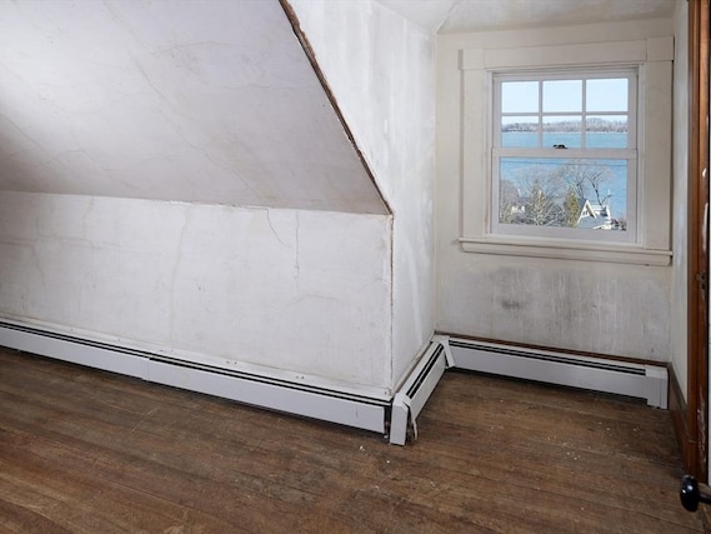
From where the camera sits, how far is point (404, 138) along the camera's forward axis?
2.74 metres

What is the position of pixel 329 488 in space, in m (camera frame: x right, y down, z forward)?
(-0.10, 0.87, 2.23)

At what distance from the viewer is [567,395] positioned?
10.1 feet

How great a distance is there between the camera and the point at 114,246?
3278 mm

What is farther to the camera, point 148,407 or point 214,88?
point 148,407

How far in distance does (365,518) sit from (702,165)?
162 centimetres

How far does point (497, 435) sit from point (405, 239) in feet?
3.33

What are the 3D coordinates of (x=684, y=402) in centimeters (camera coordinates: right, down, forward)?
(142, 59, 250)

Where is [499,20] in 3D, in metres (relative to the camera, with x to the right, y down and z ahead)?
(0.76, -1.30, 3.02)

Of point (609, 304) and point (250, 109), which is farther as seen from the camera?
point (609, 304)

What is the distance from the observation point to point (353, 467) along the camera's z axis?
2.39m

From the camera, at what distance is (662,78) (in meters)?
2.85

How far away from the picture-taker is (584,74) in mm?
3073

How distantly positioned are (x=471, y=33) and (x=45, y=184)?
2.64 m

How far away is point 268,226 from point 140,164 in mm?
703

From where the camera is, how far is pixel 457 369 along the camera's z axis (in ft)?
11.1

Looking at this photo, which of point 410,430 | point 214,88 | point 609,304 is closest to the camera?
point 214,88

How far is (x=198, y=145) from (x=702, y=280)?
199cm

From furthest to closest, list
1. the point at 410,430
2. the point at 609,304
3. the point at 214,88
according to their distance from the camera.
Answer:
the point at 609,304
the point at 410,430
the point at 214,88

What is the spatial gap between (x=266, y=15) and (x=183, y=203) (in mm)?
1545

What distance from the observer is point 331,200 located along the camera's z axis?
2.59 meters

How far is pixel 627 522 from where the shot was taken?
2.04 metres
